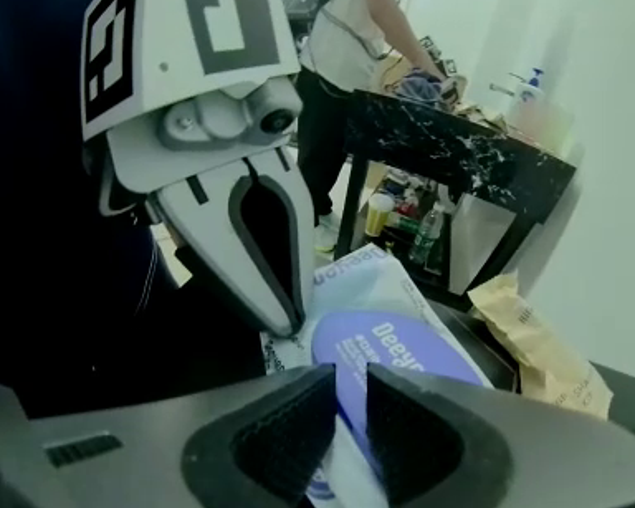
nearer of the spot at pixel (161, 126) and the spot at pixel (488, 159): the spot at pixel (161, 126)
the spot at pixel (227, 199) depth (from camera): 119 mm
the spot at pixel (551, 315)-the spot at pixel (134, 133) closer to camera: the spot at pixel (134, 133)
distance the spot at pixel (227, 199) to the spot at pixel (134, 133): 50 mm
estimated depth of the spot at pixel (389, 397): 86 mm
direct distance the spot at pixel (161, 126)–the spot at pixel (551, 315): 581 mm
depth to the spot at pixel (364, 417): 107 mm
